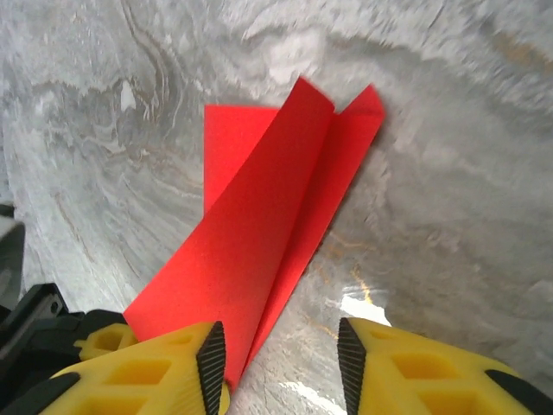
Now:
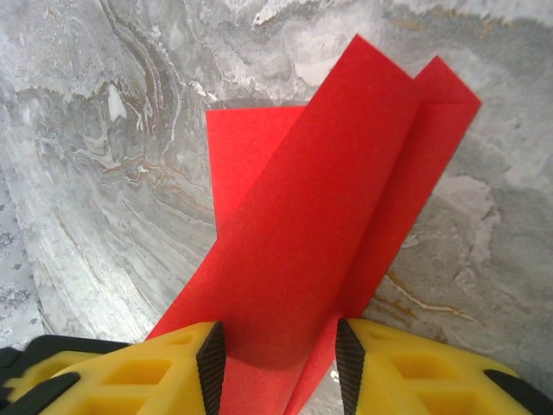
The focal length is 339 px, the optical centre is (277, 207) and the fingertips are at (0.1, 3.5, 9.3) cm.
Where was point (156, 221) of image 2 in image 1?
[152, 197]
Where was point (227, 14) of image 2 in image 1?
[224, 30]
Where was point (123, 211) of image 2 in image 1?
[123, 191]
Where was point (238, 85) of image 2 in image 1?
[228, 83]
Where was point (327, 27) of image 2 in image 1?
[291, 43]
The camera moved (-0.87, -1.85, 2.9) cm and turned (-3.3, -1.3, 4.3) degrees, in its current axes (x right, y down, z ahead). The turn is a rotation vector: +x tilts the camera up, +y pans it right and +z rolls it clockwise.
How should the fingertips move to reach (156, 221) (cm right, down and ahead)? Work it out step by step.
Same point in image 1: (152, 197)
Lens distortion: small
Without the rotation = (152, 197) rotated by (3.3, 1.3, -4.3) degrees = (159, 187)
Disparity in y = 187 - 221 = -34 px
Pixels from centre = 187 - 207 = -20 px
Depth = (focal length * move down - pixels from centre * move ahead) / disparity = (339 * (-1.85) - (-20) * 2.9) / (-34) = (-627.15 - (-58)) / (-34) = -569.15 / (-34) = 16.7 cm
Right of the camera = (x - centre x) * depth / focal length = (156 - 277) * 16.7 / 339 = -6.0 cm
Down from the camera = (y - centre y) * depth / focal length = (221 - 207) * 16.7 / 339 = 0.7 cm
From the fingertips = (right, down, depth) - fingertips = (-6.0, 0.7, 16.7) - (0.1, 3.5, 9.3) = (-6.1, -2.8, 7.4) cm
Between the fingers? no
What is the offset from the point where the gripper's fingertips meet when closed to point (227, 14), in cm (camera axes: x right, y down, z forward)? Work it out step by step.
Same point in image 1: (224, 30)
Lens distortion: small, but the shift is too small to rely on once the turn is undone
Depth: about 9.9 cm
Right of the camera = (x - centre x) * depth / focal length = (227 - 277) * 9.9 / 339 = -1.5 cm
Down from the camera = (y - centre y) * depth / focal length = (14 - 207) * 9.9 / 339 = -5.6 cm
From the fingertips = (right, down, depth) - fingertips = (-1.5, -5.6, 9.9) - (0.1, 3.5, 9.3) = (-1.6, -9.1, 0.6) cm
Between the fingers? no
